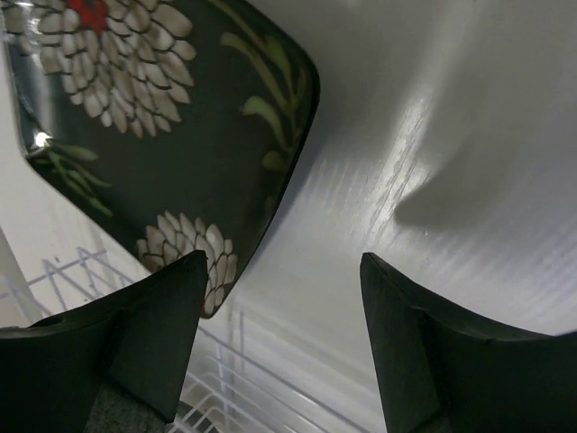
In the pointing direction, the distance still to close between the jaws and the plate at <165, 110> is 7.9 cm.
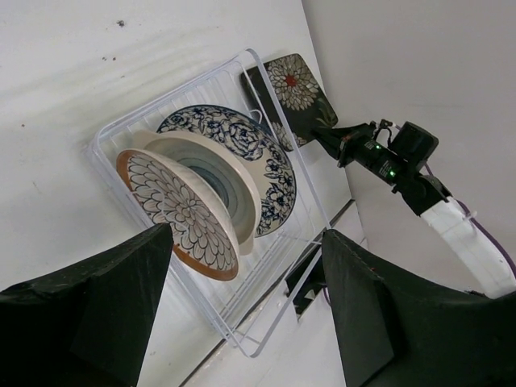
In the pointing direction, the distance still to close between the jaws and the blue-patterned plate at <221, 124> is 24.8 cm.
